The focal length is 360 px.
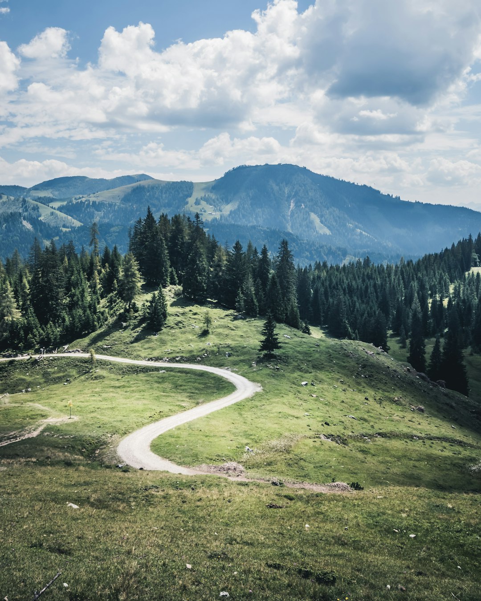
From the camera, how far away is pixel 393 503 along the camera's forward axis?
27906 millimetres

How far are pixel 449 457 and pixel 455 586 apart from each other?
33249mm

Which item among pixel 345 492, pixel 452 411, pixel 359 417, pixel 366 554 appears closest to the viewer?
pixel 366 554

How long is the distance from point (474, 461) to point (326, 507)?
96.8 ft

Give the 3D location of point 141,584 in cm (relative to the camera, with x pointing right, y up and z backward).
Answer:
(-418, -1197, -1530)

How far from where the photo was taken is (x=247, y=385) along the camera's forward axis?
213 feet

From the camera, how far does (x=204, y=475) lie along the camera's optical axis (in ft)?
110

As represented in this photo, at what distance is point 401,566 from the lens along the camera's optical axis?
737 inches

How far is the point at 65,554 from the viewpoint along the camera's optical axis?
56.6 feet

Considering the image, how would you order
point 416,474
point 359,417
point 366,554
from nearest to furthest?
point 366,554 → point 416,474 → point 359,417

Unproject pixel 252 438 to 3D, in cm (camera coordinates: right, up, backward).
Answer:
(143, -1674, -4394)

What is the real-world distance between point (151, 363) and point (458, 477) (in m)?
57.2

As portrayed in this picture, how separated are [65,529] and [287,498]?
15.9 m

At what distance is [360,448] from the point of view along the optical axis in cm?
4503

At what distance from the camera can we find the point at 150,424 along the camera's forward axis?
157 ft

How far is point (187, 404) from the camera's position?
190ft

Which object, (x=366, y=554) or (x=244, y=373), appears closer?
(x=366, y=554)

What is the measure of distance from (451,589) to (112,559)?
15.8 metres

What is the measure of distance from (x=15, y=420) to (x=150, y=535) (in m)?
36.7

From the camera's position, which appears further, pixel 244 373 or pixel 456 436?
pixel 244 373

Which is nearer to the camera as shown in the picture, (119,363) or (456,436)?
(456,436)

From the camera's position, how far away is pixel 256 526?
2284cm

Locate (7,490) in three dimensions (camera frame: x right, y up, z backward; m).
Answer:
(-16.36, -13.35, -25.52)
